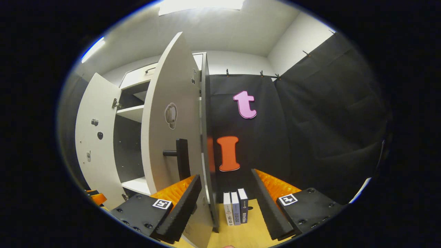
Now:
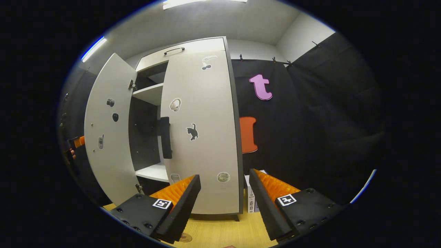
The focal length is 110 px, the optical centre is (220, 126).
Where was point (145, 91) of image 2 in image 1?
[127, 111]
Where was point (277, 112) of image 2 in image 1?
[261, 129]
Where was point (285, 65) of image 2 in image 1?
[273, 79]
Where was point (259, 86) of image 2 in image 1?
[243, 104]
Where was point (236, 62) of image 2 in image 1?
[222, 78]
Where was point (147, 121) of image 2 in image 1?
[131, 138]
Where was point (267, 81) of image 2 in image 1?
[252, 98]
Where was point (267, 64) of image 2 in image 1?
[254, 79]
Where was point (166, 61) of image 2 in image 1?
[148, 80]
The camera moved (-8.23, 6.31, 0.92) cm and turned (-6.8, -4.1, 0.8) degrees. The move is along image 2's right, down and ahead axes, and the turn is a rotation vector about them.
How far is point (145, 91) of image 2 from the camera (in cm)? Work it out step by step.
Same point in image 1: (127, 111)
Lens distortion: too large to triangulate
Depth: about 42.3 cm
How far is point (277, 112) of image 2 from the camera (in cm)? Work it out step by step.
Same point in image 1: (261, 129)
Lens distortion: too large to triangulate
Depth: about 85.1 cm
